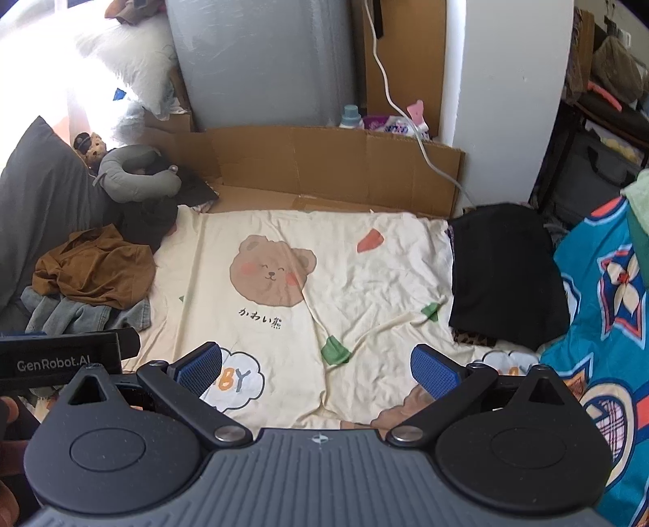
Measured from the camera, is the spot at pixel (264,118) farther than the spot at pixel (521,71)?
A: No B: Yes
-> B
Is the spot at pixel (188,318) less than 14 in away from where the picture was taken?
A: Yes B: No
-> B
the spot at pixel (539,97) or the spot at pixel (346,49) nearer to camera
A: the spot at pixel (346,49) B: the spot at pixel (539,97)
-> B
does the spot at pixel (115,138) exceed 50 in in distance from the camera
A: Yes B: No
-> B
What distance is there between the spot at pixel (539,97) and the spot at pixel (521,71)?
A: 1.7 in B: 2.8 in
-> B
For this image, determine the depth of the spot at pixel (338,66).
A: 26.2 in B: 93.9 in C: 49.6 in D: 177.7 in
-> A
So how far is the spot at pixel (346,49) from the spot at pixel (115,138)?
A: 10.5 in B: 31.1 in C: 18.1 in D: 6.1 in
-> B
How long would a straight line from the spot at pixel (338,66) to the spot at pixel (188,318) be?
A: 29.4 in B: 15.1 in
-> A
